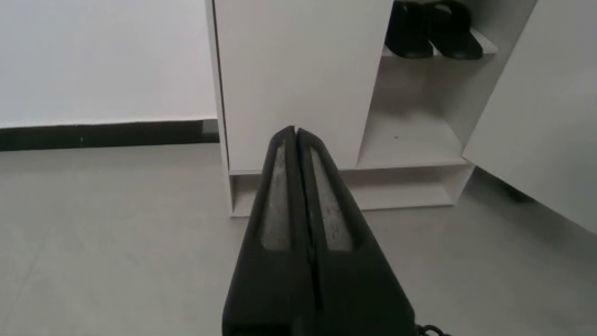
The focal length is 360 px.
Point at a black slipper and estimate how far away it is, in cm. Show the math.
Location: (447, 13)
Opposite edges: (428, 39), (470, 25)
Size in pixels = √((470 − 428)² + (39 − 25)²) = 44 px
Real size ≈ 7.5 cm
Depth = focal length × real size / size in pixels = 360 × 7.5 / 44 = 61.4 cm
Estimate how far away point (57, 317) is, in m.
0.59
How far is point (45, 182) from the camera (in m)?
0.80
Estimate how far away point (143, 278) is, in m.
0.64
